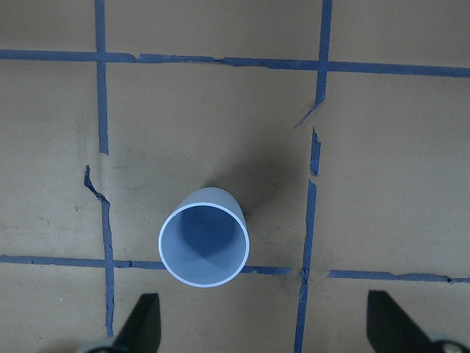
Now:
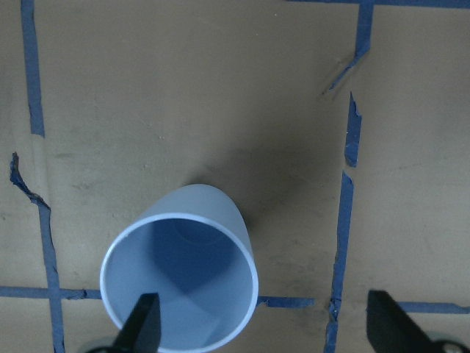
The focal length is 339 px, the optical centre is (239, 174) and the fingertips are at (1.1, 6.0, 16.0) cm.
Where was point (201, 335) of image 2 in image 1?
[214, 278]
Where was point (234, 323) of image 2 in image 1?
[234, 269]
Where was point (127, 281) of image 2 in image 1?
[171, 247]
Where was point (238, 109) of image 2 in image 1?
[238, 137]
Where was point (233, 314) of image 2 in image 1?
[234, 265]
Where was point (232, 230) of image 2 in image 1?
[236, 214]
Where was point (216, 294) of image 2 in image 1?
[223, 256]
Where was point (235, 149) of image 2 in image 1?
[236, 164]
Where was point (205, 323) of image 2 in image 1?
[216, 272]
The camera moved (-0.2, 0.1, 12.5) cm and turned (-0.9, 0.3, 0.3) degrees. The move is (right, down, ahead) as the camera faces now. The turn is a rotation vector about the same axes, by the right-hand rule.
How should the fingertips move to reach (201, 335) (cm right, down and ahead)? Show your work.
Same point in image 1: (214, 278)
Lens distortion: small
With the camera's turn undone = (214, 278) rotated by (0.9, -0.3, -0.3) degrees = (213, 272)
Disparity in y = 272 - 335 = -63 px
Pixels from centre = 272 - 174 = 98 px
Depth = (focal length × move down - pixels from centre × move ahead) / disparity = (339 × 0.1 - 98 × 12.5) / (-63) = (33.9 - 1225) / (-63) = -1191.1 / (-63) = 18.9 cm
Right of the camera = (x - centre x) × depth / focal length = (201 - 239) × 18.9 / 339 = -2.1 cm
Down from the camera = (y - centre y) × depth / focal length = (335 - 174) × 18.9 / 339 = 9.0 cm
Offset = (right, down, depth) - fingertips = (-2.1, 9.0, 18.9) - (1.1, 6.0, 16.0) = (-3.2, 3.0, 2.9) cm
Between the fingers? no
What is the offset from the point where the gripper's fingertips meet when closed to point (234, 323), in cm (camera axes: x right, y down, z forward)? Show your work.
Same point in image 1: (234, 269)
Lens distortion: small
With the camera's turn undone = (234, 269) rotated by (0.9, -0.3, -0.3) degrees = (233, 263)
Disparity in y = 263 - 323 = -60 px
Pixels from centre = 263 - 174 = 89 px
Depth = (focal length × move down - pixels from centre × move ahead) / disparity = (339 × 0.1 - 89 × 12.5) / (-60) = (33.9 - 1112.5) / (-60) = -1078.6 / (-60) = 18.0 cm
Right of the camera = (x - centre x) × depth / focal length = (234 - 239) × 18.0 / 339 = -0.3 cm
Down from the camera = (y - centre y) × depth / focal length = (323 - 174) × 18.0 / 339 = 7.9 cm
Offset = (right, down, depth) - fingertips = (-0.3, 7.9, 18.0) - (1.1, 6.0, 16.0) = (-1.4, 1.9, 2.0) cm
Between the fingers? no
